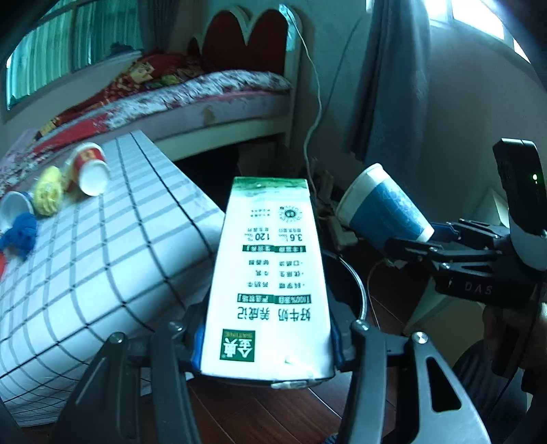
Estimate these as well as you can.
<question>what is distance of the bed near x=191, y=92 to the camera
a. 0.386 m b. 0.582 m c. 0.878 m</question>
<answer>b. 0.582 m</answer>
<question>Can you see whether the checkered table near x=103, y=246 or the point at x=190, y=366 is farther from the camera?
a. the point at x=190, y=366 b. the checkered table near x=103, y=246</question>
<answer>b. the checkered table near x=103, y=246</answer>
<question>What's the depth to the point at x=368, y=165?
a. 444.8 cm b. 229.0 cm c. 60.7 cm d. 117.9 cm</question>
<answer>c. 60.7 cm</answer>
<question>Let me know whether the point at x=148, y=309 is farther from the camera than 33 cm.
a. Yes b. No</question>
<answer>b. No</answer>
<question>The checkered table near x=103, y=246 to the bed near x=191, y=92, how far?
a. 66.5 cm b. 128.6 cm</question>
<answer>a. 66.5 cm</answer>
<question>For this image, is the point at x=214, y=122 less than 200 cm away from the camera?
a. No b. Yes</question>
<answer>b. Yes</answer>
